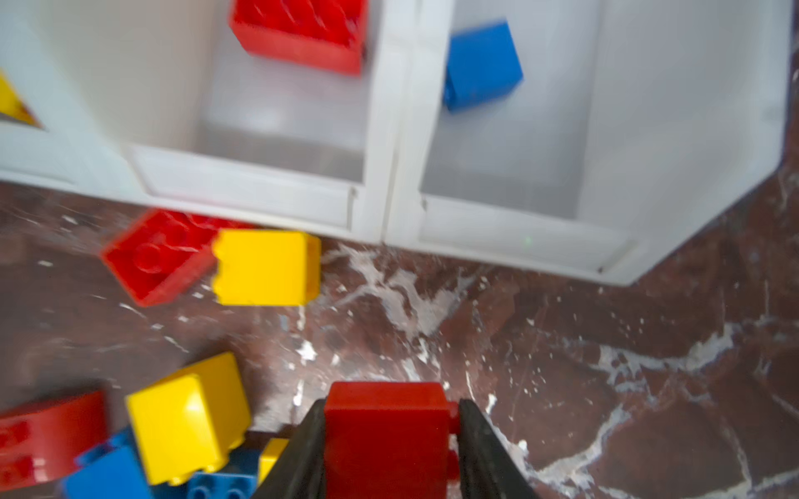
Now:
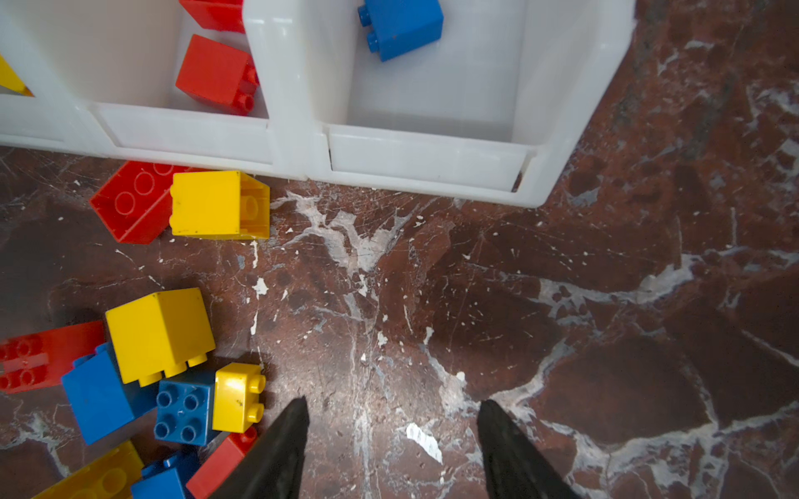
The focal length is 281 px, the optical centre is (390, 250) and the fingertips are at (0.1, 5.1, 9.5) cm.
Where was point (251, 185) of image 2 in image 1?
[312, 244]
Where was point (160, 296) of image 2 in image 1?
[200, 376]
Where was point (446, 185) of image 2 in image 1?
[531, 261]
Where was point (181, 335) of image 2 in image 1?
[223, 420]
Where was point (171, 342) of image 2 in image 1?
[214, 432]
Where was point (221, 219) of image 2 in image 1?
[282, 288]
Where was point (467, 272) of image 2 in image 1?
[530, 338]
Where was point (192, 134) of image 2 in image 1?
[253, 190]
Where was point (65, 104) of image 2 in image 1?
[89, 144]
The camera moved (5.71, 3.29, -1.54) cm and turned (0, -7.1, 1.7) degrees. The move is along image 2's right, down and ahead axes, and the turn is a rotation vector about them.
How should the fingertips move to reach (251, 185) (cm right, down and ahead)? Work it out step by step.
In image 1: (312, 244)
Lens distortion: small
Corrected for the turn = (312, 244) rotated by (0, 7.1, -1.7) degrees = (348, 246)
Parallax in x = 348 - 251 = 97 px
Pixels from centre = 348 - 390 = -42 px
Depth = (focal length · move right - pixels from centre · move ahead) / parallax = (281 · 5.71 - (-42) · (-1.54)) / 97 = (1604.51 - 64.68) / 97 = 1539.83 / 97 = 15.9 cm
Right of the camera ≈ -7.9 cm
Down from the camera ≈ -3.4 cm
From the fingertips = (right, down, depth) - fingertips = (-7.9, -3.4, 15.9) - (0.1, 5.1, 9.5) = (-8.0, -8.5, 6.4) cm
Between the fingers? no
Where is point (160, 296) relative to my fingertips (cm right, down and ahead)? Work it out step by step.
In image 1: (200, 376)
Lens distortion: small
Corrected for the turn = (200, 376) rotated by (0, 7.1, -1.7) degrees = (250, 372)
Parallax in x = 250 - 160 = 90 px
Pixels from centre = 250 - 390 = -140 px
Depth = (focal length · move right - pixels from centre · move ahead) / parallax = (281 · 5.71 - (-140) · (-1.54)) / 90 = (1604.51 - 215.6) / 90 = 1388.91 / 90 = 15.4 cm
Right of the camera = (x - centre x) · depth / focal length = (160 - 390) · 15.4 / 281 = -12.6 cm
Down from the camera = (y - centre y) · depth / focal length = (296 - 250) · 15.4 / 281 = 2.5 cm
From the fingertips = (right, down, depth) - fingertips = (-12.6, 2.5, 15.4) - (0.1, 5.1, 9.5) = (-12.7, -2.6, 5.9) cm
Between the fingers? no
